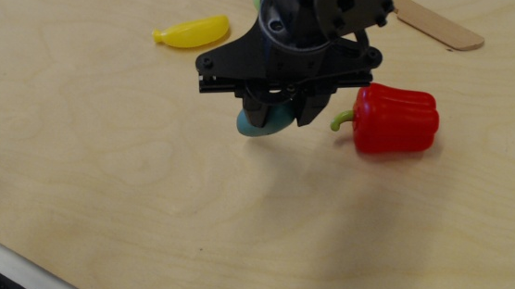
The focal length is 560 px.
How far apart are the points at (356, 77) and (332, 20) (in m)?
0.097
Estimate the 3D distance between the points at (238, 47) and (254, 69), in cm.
1.6
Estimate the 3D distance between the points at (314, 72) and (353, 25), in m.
0.057
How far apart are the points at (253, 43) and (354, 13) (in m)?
0.086
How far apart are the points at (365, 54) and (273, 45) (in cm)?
7.1
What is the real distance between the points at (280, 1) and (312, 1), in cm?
2.9
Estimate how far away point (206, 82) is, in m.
0.321
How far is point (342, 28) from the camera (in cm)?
24.6
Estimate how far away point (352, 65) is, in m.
0.310
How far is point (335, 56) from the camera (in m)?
0.311
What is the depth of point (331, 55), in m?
0.312
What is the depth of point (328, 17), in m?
0.231
